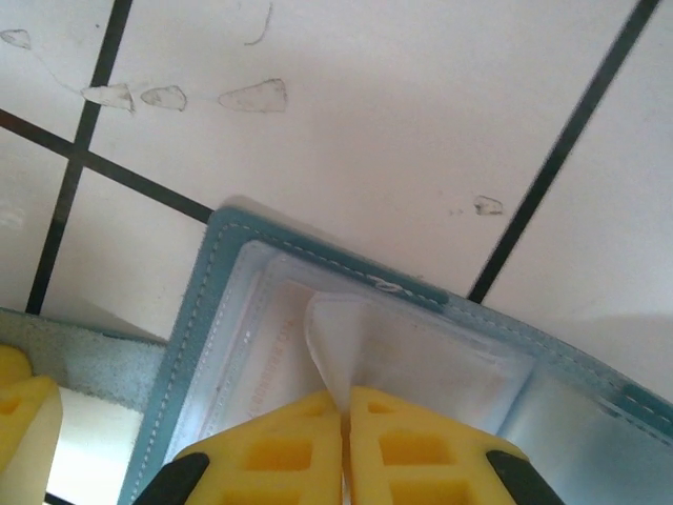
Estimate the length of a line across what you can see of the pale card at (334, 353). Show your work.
Physical size ≈ 1.2 cm
Endpoints: (309, 351), (358, 356)
Size in pixels = √((358 - 309)² + (356 - 351)²) = 49 px
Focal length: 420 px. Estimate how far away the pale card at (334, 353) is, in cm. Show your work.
Depth = focal length · physical size / size in pixels = 420 · 1.2 / 49 = 10.3 cm
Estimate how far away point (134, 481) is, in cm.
11.7
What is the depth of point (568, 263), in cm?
9.4
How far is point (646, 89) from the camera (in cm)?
8.5
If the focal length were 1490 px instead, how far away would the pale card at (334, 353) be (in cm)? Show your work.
Depth = focal length · physical size / size in pixels = 1490 · 1.2 / 49 = 36.5 cm
